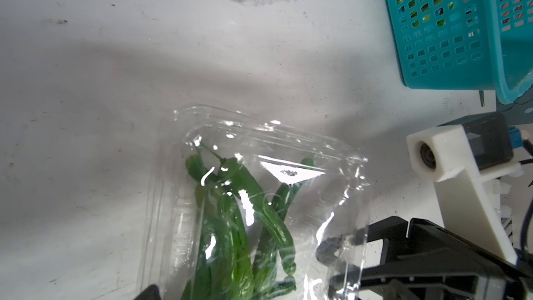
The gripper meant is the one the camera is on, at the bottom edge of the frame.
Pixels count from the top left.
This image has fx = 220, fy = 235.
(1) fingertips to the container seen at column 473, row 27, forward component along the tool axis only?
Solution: About 188 mm, forward only.
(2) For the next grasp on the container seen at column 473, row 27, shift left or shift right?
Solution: The container seen at column 473, row 27? right.
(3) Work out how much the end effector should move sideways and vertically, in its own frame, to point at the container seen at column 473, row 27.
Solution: The gripper should go 198 mm to the right and 105 mm up.
